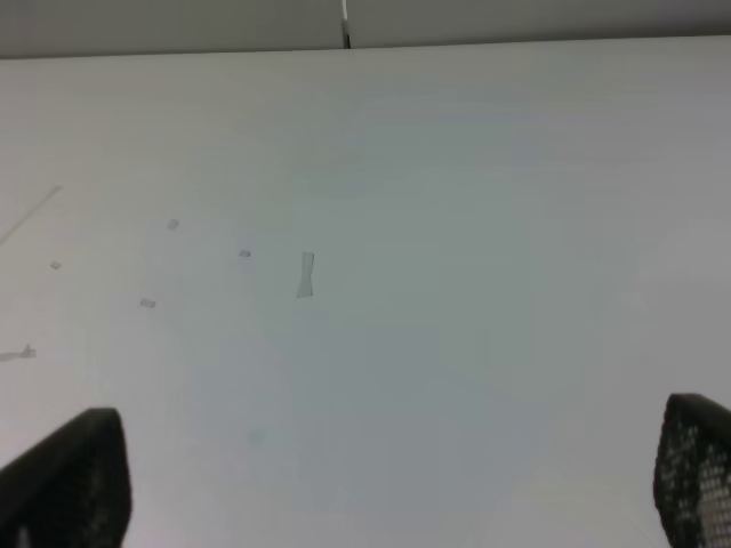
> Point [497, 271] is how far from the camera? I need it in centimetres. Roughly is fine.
Roughly 48 cm
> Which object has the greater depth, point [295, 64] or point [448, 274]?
Point [295, 64]
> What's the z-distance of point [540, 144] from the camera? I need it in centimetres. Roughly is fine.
Roughly 57 cm
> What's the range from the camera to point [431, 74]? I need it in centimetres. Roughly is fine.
Roughly 64 cm
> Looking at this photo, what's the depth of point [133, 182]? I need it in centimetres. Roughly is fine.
Roughly 56 cm
